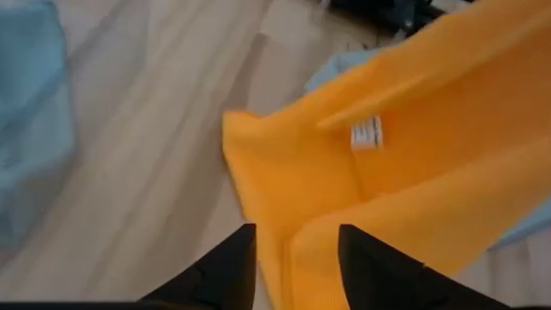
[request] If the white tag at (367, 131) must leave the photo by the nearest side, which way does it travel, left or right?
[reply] right
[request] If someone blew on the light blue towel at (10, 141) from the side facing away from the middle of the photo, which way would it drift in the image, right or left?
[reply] right
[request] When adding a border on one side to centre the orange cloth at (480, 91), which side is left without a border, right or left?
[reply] left
